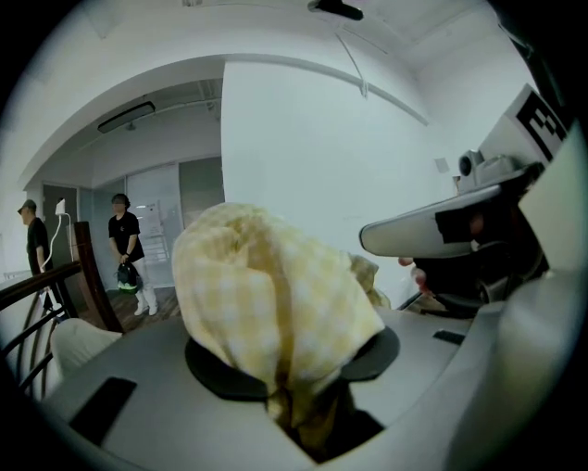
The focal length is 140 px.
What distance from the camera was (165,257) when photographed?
205.2cm

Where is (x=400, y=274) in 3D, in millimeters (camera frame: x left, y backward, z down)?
(-934, -1040, 350)

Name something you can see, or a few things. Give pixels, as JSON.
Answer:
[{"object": "cloth", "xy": [266, 295]}]

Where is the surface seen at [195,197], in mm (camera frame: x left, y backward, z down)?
(1748, -2134, -680)

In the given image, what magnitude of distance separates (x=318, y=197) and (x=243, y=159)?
0.420 m

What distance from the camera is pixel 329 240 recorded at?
767mm

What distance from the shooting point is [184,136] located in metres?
1.834

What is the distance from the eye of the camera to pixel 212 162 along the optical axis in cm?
213.5

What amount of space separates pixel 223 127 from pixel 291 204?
20.38 inches

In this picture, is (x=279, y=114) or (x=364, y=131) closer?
(x=279, y=114)

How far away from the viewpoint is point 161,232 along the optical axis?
1.984 metres

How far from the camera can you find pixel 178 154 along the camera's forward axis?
187.2 centimetres

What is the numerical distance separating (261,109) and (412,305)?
2.165 meters

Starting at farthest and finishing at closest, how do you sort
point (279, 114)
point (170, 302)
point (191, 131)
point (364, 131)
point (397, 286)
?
1. point (191, 131)
2. point (170, 302)
3. point (397, 286)
4. point (364, 131)
5. point (279, 114)

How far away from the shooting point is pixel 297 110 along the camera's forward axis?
2.043ft

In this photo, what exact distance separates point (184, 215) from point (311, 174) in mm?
2491

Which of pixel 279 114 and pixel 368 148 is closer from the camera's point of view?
pixel 279 114

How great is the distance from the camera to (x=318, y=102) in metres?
0.649
